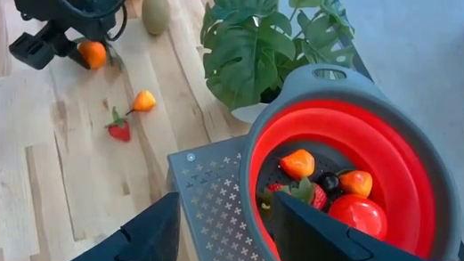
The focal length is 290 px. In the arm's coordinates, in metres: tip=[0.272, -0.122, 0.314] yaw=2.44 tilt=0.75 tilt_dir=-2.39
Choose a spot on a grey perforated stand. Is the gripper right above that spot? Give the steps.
Grey perforated stand: pixel (210, 221)
Where the gripper would land: (193, 248)
Gap right in the image ≈ 0.017 m
Gap up in the image ≈ 0.026 m
Image right, in the arm's axes = (cos(yaw), sin(yaw)) = (cos(2.44), sin(2.44)) = (-0.764, 0.645)
Image up, in the arm's axes = (-sin(yaw), cos(yaw)) = (-0.645, -0.764)
Move = gap right · image right + gap up · image up = 0.017 · (-0.764, 0.645) + 0.026 · (-0.645, -0.764) = (-0.030, -0.009) m
New position = tip + move = (0.272, -0.122) + (-0.030, -0.009) = (0.242, -0.131) m
Length of the move = √((-0.030)² + (-0.009)²) = 0.031 m
Lined up (within 0.02 m)? 0.031 ≥ 0.02, so no
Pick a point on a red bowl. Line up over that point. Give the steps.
Red bowl: pixel (384, 151)
Where the gripper would land: (193, 248)
Gap right in the image ≈ 0.192 m
Gap up in the image ≈ 0.093 m
Image right, in the arm's axes = (cos(yaw), sin(yaw)) = (cos(2.44), sin(2.44)) = (-0.764, 0.645)
Image up, in the arm's axes = (-sin(yaw), cos(yaw)) = (-0.645, -0.764)
Move = gap right · image right + gap up · image up = 0.192 · (-0.764, 0.645) + 0.093 · (-0.645, -0.764) = (-0.207, 0.053) m
New position = tip + move = (0.272, -0.122) + (-0.207, 0.053) = (0.065, -0.069) m
Length of the move = √((-0.207)² + 0.053²) = 0.214 m
Lined up before moving (within 0.02 m)? 0.214 ≥ 0.02, so no
